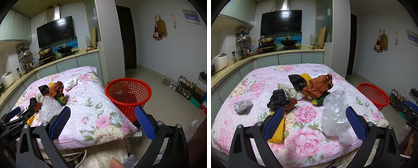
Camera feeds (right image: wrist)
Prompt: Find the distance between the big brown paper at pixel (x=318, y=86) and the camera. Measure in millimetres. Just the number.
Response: 241

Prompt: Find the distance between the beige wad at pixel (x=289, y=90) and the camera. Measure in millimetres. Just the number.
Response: 244

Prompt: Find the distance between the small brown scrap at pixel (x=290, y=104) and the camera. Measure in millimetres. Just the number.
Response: 207

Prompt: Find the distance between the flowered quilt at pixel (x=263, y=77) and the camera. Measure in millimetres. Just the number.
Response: 403

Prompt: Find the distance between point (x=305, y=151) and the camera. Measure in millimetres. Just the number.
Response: 117

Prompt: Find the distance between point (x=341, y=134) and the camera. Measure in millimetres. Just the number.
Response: 131

